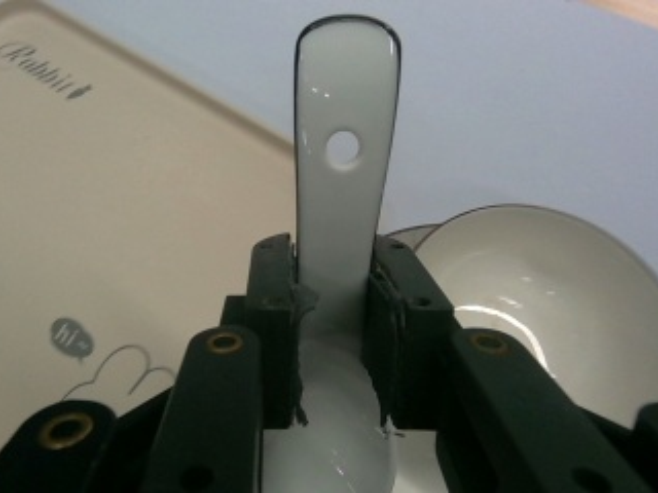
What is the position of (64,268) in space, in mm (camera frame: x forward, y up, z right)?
(269, -14, -168)

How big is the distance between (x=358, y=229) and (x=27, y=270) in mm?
266

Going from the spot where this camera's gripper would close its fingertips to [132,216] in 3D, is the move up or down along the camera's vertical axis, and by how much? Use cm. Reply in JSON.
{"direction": "up", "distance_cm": 2.6}

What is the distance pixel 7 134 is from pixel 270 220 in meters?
0.213

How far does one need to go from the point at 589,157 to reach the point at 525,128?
1.72 inches

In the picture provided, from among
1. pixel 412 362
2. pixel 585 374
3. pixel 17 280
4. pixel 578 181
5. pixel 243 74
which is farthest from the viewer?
pixel 243 74

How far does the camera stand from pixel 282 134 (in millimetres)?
299

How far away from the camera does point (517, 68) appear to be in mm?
336

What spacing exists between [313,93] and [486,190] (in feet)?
0.785

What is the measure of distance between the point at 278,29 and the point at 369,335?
324 mm

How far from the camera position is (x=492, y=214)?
21.0cm

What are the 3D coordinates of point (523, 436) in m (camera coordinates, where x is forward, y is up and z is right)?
(0.055, -0.023, 0.023)

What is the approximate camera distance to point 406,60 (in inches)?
13.36

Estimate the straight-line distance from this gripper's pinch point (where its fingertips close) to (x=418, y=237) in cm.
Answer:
14.7

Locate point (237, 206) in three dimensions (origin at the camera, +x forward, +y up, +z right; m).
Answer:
(0.287, 0.026, -0.060)

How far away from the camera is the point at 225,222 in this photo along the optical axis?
0.282 metres

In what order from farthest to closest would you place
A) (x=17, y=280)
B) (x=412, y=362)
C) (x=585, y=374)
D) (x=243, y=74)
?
(x=243, y=74), (x=17, y=280), (x=585, y=374), (x=412, y=362)

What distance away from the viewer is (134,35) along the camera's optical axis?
0.347m

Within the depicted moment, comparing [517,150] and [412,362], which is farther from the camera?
[517,150]

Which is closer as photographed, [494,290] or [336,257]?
[336,257]

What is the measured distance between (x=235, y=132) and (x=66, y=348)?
0.176 m

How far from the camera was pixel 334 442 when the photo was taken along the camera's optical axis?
0.292 ft

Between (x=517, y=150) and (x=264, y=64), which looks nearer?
(x=517, y=150)

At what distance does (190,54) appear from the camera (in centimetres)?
34.1

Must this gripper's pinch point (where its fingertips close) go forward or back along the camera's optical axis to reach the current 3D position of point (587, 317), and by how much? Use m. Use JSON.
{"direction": "forward", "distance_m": 0.108}

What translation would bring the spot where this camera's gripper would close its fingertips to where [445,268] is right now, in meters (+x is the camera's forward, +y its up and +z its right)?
(0.115, -0.004, 0.058)

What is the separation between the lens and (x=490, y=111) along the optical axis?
321 millimetres
